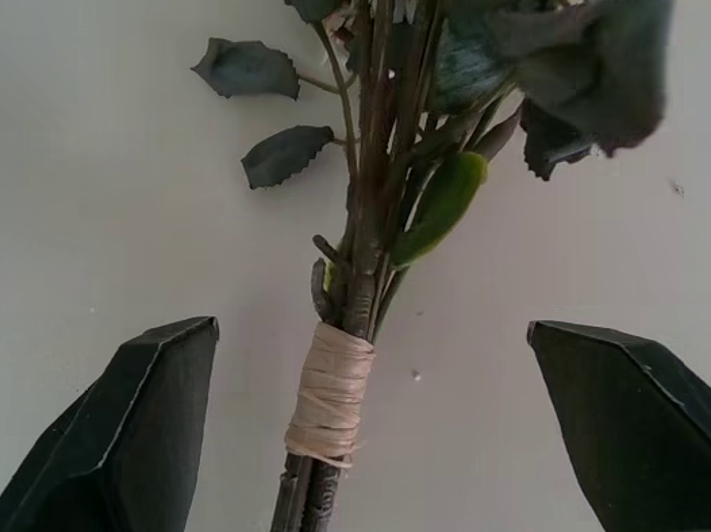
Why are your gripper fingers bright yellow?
They aren't yellow; they're dark, nearly black.
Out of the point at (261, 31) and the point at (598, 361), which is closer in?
the point at (598, 361)
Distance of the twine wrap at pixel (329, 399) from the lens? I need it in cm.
~11.6 centimetres
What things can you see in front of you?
I see a bunch of stems with leaves, a band wrapped around the stems, a pale surface, and my two dark gripper fingers.
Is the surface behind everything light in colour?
Yes, the surface in the background is pale.
